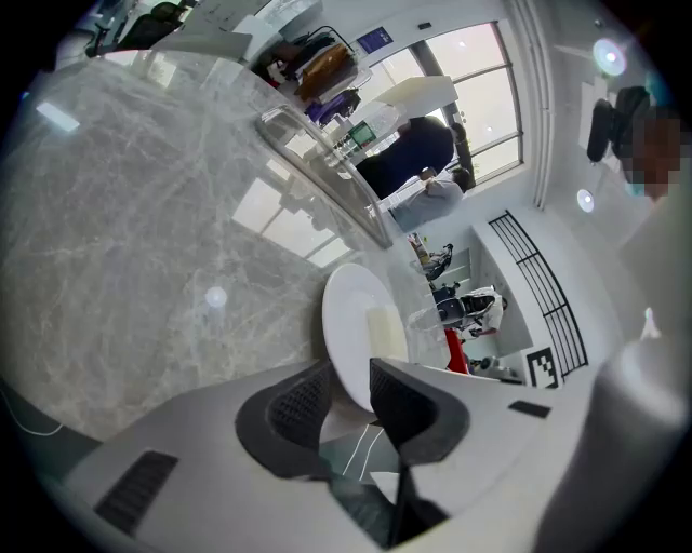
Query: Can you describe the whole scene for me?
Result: A wide, fisheye view shows a gripper over a shiny grey marbled surface in a bright indoor workspace. Clothes hang on a rack near large windows, and a few people are around the room. Other equipment and a black railing can be seen in the background.
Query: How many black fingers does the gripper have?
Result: Two
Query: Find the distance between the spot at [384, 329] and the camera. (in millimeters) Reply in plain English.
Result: The distance from the camera to the spot at [384, 329] is 172 millimeters.
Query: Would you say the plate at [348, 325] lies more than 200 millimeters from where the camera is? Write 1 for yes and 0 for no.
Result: 0
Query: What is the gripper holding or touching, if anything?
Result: A white plate
